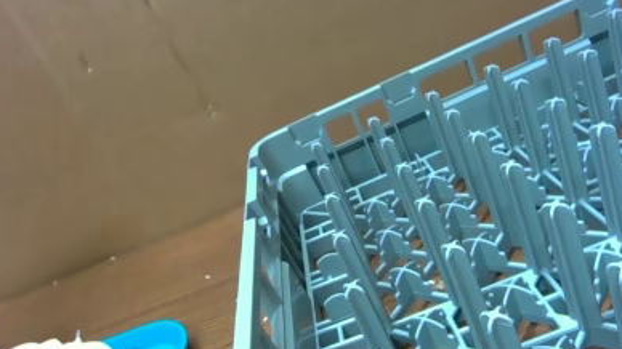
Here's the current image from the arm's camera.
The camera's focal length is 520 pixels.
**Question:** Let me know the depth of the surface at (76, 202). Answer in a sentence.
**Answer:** It's roughly 25.7 in from the lens.

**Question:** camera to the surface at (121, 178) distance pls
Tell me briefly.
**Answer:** 25.1 in from the camera.

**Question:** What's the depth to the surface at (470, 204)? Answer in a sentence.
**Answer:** I'd say 16.8 in.

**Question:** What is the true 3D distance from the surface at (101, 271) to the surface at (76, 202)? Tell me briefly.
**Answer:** Close to 3.7 in.

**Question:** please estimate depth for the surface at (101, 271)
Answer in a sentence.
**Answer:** Its depth is about 25.9 in.

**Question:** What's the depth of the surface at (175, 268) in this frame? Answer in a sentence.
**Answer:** I'd estimate 22.6 in.

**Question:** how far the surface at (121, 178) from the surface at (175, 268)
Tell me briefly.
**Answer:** Somewhere around 5.7 in.

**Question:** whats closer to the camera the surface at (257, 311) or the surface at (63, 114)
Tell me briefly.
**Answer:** the surface at (257, 311)

